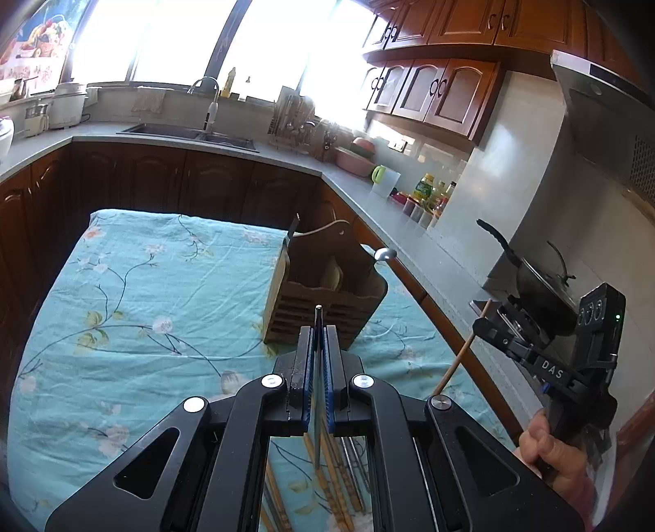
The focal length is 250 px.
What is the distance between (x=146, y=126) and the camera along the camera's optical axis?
1132mm

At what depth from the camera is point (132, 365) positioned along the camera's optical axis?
23.7cm

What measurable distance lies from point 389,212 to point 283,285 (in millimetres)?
897

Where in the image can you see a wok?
(536, 286)

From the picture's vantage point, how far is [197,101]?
1252 millimetres

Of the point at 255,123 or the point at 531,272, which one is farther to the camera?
the point at 255,123

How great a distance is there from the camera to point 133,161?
3.044ft

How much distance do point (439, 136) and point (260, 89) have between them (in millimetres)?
1279

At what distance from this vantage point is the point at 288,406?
0.068 metres

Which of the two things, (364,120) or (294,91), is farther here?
(364,120)

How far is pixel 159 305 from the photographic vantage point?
1.083 feet

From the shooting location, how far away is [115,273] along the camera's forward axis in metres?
0.332

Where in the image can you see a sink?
[193, 133]

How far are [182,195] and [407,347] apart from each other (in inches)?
48.28

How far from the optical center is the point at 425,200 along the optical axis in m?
1.187

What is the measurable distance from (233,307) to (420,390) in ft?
1.143

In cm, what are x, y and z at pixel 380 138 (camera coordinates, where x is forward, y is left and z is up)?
(174.7, -51.3, 102.5)

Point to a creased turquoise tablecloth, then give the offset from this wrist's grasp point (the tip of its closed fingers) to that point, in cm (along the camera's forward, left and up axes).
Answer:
(143,312), offset (17.6, 25.2, -2.9)

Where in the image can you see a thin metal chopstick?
[319,368]

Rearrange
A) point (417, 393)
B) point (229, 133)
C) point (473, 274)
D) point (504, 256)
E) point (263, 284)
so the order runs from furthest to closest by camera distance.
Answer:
point (229, 133) → point (473, 274) → point (504, 256) → point (263, 284) → point (417, 393)

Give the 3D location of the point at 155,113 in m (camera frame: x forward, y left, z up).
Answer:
(1.185, 1.057, 1.024)
